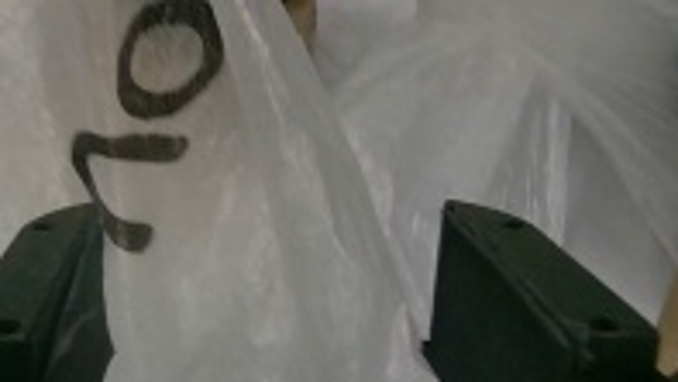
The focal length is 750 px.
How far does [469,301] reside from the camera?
9.6cm

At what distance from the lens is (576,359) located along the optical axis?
0.246ft

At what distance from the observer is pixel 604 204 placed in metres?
0.284

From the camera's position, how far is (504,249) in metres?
0.094

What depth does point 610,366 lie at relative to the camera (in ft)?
0.246

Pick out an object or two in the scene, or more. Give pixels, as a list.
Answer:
- bag (280,318)

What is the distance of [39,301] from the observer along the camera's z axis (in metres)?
0.073
